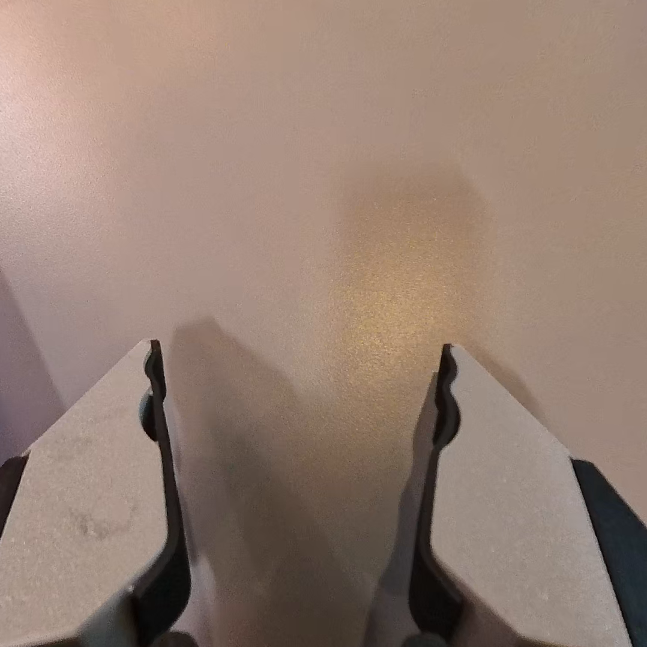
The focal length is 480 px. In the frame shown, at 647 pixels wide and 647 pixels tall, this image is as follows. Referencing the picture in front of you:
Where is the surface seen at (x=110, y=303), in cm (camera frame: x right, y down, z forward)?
(-7.8, -0.5, 17.4)

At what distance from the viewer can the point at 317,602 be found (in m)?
0.130

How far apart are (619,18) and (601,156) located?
7.0 cm

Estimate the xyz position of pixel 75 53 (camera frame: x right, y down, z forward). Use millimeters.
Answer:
(-112, -116, 228)

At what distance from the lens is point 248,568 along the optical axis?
0.135 metres

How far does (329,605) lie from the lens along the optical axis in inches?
5.12

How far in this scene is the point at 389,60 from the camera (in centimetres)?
21.8

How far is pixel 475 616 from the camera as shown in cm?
6.2

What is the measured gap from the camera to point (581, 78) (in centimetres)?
20.9

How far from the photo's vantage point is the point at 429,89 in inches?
8.27

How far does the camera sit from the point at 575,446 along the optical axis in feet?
0.485

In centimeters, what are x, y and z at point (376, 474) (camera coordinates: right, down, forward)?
(1.6, 4.8, 14.6)

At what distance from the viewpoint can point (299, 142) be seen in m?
0.202
